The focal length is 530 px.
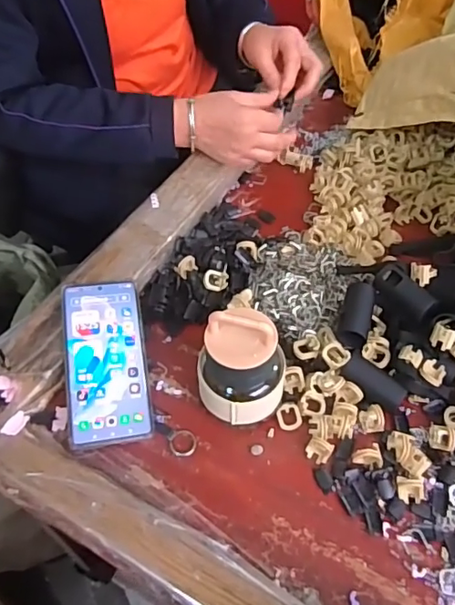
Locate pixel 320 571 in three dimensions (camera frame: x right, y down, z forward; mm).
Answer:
(75, 216, 430)

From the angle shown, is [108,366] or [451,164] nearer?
[108,366]

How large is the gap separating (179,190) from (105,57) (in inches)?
7.67

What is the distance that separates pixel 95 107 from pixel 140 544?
0.48 meters

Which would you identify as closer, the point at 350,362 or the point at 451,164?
the point at 350,362

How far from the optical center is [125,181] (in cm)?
74.5

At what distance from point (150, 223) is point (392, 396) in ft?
1.08

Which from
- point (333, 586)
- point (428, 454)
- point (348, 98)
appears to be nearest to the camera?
point (333, 586)

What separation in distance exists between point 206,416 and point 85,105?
1.303 feet

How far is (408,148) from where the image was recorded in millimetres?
670

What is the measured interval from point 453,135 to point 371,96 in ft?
0.42

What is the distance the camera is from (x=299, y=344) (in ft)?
1.73

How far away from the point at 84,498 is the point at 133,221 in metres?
0.31

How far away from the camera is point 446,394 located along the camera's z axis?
0.51m

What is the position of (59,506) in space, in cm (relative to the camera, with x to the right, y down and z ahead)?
(-13.9, 16.9, 44.7)

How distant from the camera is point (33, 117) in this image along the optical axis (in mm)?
611

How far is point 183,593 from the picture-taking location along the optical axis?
1.350 feet

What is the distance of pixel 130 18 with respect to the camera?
65.8 centimetres

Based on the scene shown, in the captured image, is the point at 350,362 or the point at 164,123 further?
the point at 164,123

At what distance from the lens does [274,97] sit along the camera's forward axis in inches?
25.86

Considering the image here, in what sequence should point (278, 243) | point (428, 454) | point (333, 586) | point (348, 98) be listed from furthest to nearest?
point (348, 98), point (278, 243), point (428, 454), point (333, 586)

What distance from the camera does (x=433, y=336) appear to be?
1.627 ft

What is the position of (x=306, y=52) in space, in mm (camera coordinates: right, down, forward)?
(104, -327, 671)
